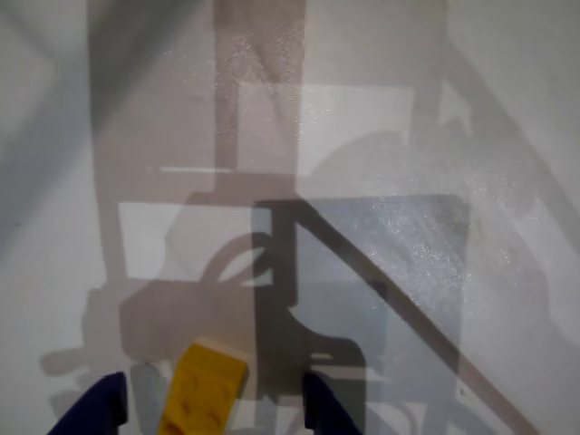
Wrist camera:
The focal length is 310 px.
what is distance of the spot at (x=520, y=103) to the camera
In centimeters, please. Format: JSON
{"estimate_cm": 7.1}
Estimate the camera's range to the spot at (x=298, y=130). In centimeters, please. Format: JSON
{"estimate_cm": 8.0}
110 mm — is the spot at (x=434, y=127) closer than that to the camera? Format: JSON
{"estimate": true}
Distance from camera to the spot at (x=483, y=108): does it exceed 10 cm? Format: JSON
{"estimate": false}
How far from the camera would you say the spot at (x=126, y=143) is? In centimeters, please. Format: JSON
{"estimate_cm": 8.6}
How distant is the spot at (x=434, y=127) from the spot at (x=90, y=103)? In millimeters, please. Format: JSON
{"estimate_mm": 89}
